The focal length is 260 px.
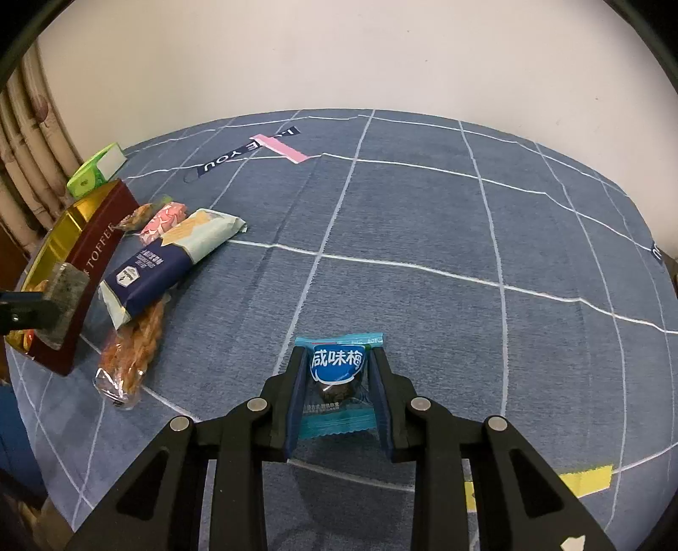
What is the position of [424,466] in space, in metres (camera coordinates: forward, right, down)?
(0.052, 0.022, 0.045)

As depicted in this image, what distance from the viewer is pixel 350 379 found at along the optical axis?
0.102 metres

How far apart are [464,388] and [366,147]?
0.245m

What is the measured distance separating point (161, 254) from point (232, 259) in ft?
0.177

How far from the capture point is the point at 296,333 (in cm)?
14.5

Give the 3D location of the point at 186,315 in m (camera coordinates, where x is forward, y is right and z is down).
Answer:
(0.156, -0.103, 0.019)

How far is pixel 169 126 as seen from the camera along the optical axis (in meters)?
0.409

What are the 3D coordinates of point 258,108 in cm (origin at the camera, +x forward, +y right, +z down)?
(35.9, -13.7, -31.2)

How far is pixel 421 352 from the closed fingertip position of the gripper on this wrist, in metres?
0.043

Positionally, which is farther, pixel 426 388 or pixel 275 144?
pixel 275 144

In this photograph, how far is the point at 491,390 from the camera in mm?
115

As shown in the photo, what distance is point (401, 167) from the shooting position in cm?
22.4

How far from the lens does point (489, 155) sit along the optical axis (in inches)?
9.29

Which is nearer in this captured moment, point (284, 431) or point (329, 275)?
point (284, 431)

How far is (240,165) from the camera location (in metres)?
0.258

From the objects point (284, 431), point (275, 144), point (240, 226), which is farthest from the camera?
point (275, 144)

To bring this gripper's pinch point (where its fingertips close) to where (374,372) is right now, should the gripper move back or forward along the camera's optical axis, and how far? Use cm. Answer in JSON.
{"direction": "back", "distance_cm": 3.2}

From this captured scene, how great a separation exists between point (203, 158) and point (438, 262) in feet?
1.061

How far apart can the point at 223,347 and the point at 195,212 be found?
124 millimetres

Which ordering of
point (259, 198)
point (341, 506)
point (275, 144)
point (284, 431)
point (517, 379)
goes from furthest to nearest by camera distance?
point (275, 144) → point (259, 198) → point (517, 379) → point (341, 506) → point (284, 431)

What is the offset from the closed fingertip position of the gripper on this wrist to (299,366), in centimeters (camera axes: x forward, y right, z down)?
(-3.2, -1.6, -0.6)

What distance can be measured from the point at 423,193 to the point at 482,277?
0.295ft

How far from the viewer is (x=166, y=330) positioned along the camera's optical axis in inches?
5.94

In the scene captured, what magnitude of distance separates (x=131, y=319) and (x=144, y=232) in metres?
0.092

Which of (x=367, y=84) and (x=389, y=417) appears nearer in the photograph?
(x=389, y=417)

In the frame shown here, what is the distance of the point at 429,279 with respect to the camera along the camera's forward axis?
0.512 ft

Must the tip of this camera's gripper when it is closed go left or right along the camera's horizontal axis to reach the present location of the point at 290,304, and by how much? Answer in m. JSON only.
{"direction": "left", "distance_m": 0.029}
